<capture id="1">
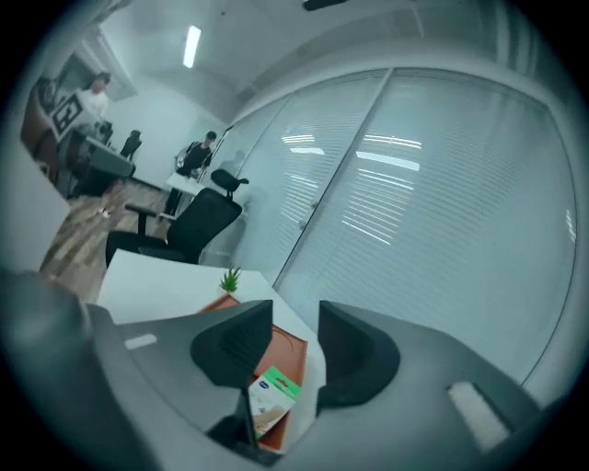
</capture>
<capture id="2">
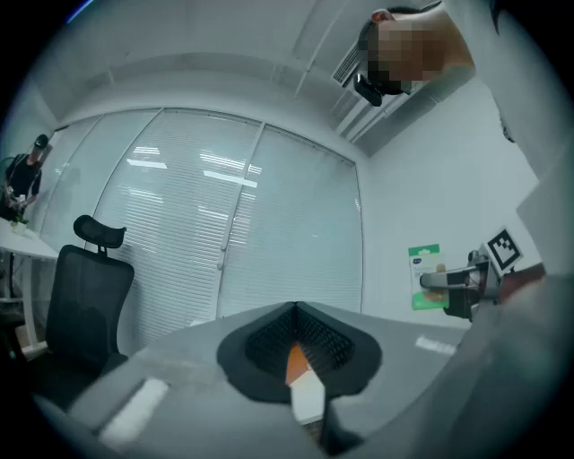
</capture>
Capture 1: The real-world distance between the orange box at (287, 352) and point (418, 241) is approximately 45.4 cm.
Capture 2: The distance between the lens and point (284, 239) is 85.2 cm.
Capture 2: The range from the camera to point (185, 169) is 73.3 cm.
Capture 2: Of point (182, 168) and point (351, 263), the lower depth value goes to point (182, 168).
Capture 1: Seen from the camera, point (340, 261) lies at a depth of 46.9 cm.
